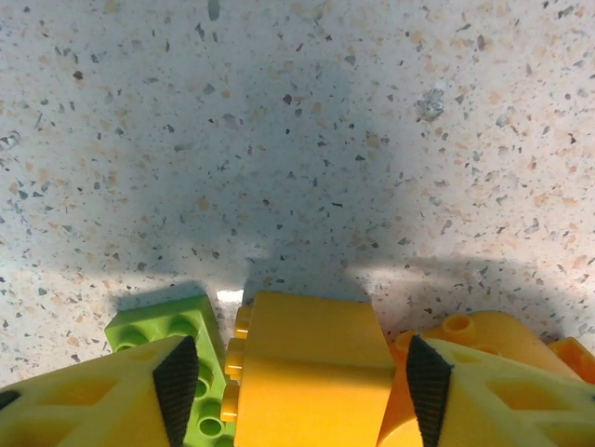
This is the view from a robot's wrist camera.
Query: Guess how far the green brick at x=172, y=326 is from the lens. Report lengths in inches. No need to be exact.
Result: ~4in
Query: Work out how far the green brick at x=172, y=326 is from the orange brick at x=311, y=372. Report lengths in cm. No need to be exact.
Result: ~5cm
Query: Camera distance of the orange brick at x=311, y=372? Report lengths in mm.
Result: ~88mm
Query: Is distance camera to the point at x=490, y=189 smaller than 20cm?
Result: Yep
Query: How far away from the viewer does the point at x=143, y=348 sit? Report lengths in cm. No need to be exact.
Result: ~8cm
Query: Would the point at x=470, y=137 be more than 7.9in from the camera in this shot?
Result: Nope
